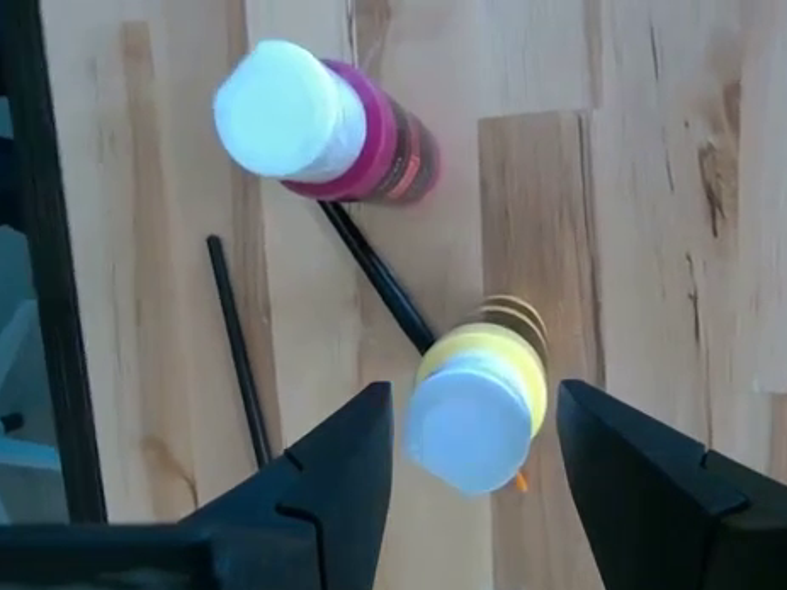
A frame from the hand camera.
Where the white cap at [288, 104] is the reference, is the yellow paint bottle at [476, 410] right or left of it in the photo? right
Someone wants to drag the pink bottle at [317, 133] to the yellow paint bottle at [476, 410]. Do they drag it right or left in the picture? right
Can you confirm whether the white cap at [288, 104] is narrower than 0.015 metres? no
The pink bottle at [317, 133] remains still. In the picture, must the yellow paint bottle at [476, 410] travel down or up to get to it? up
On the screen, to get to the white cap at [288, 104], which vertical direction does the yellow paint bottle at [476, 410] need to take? up
